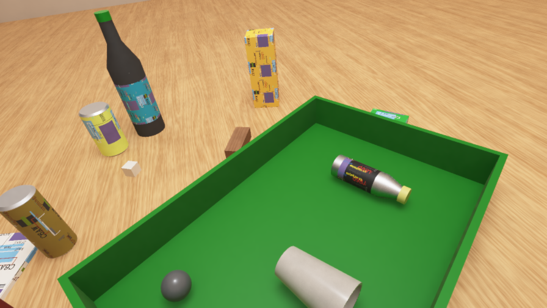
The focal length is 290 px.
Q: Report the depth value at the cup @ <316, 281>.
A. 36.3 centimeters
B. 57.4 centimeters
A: A. 36.3 centimeters
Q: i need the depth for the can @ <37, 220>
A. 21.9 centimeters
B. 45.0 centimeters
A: B. 45.0 centimeters
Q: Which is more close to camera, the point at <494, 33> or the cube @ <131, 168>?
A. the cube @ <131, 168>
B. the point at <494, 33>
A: A. the cube @ <131, 168>
